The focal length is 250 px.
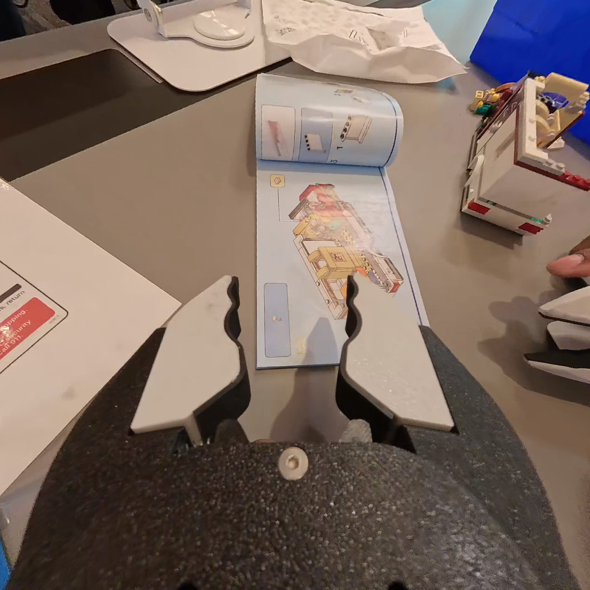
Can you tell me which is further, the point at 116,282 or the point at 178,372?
the point at 116,282

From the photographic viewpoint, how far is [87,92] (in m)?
0.248

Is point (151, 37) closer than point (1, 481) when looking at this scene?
No

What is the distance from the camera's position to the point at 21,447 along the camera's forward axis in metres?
0.132

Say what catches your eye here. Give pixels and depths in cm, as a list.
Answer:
- brick-built camper van (523,153): 17.9 cm
- open instruction booklet (325,242): 20.5 cm

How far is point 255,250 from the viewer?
19.8 centimetres

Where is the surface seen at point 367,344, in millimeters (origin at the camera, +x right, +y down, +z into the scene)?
(24, 17, 82)

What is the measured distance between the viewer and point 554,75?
21.6 cm

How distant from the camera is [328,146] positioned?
21.4 centimetres

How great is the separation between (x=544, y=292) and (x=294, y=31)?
0.380 m

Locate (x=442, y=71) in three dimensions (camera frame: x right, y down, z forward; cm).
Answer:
(18.9, -28.6, 31.6)

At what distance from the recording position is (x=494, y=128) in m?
0.241

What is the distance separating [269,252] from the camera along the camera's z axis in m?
0.195

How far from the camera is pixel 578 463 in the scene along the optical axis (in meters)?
0.162

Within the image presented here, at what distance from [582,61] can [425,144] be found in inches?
8.25

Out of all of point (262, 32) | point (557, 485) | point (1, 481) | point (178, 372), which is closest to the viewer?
point (178, 372)

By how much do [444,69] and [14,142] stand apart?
0.470 metres

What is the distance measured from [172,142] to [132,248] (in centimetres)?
11.9
